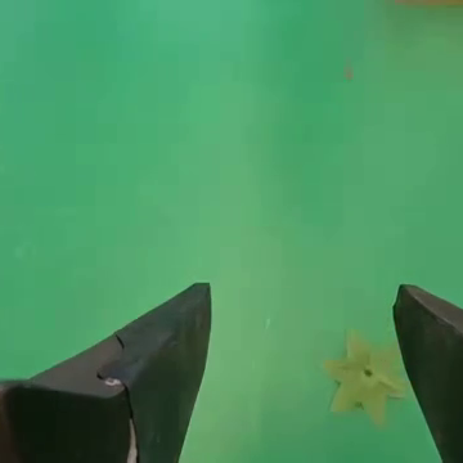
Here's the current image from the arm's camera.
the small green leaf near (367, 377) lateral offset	4.0 cm right
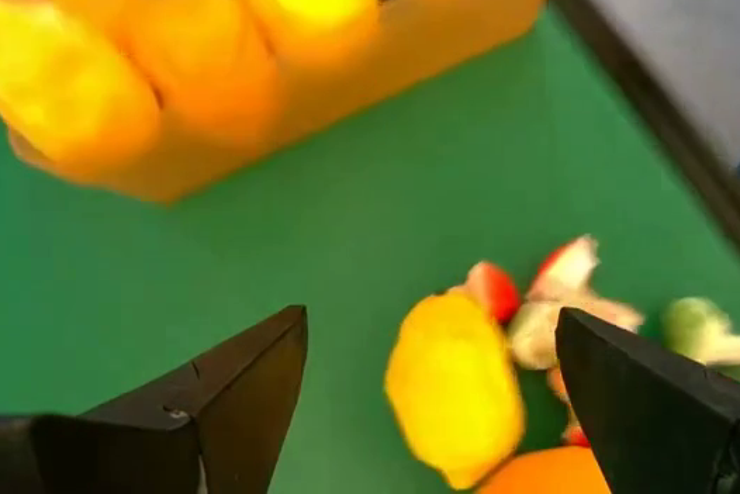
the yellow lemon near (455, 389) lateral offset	1.0 cm right
